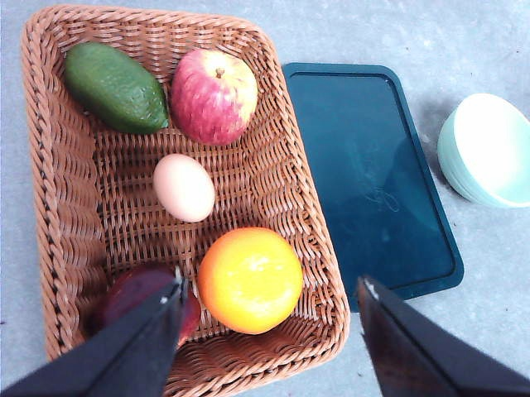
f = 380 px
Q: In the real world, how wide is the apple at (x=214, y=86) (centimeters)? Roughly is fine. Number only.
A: 7
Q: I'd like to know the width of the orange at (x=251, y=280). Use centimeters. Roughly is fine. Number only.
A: 7
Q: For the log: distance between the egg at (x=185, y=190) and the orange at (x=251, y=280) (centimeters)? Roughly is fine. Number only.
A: 9
